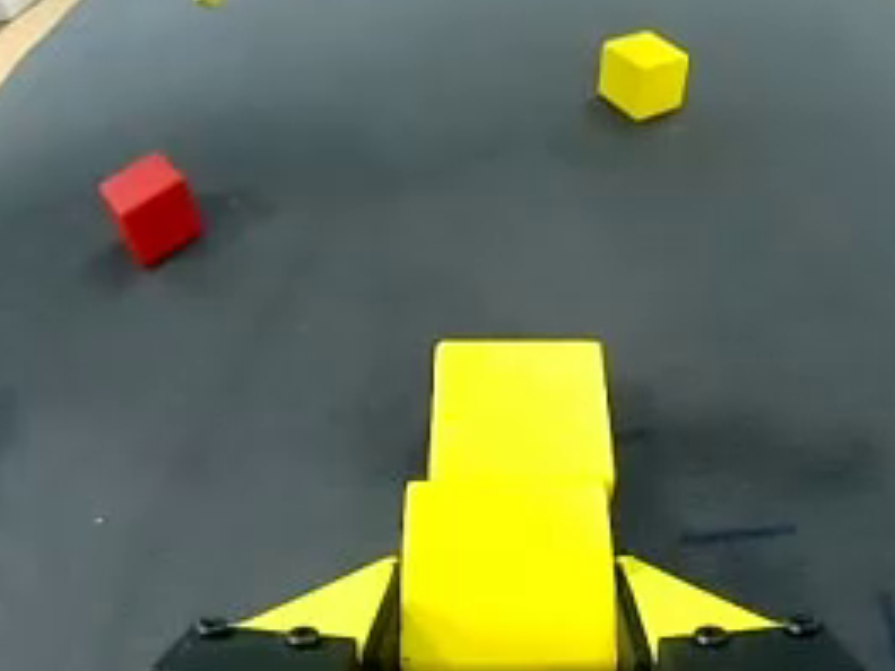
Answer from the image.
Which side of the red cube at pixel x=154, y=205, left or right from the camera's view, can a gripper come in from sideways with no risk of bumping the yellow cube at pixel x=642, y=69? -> left
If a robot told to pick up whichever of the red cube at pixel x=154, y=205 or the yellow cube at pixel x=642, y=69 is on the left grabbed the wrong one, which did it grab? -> the yellow cube
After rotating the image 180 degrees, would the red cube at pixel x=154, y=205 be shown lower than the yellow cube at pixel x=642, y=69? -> no
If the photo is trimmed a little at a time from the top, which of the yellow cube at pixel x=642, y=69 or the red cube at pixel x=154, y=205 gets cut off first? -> the yellow cube
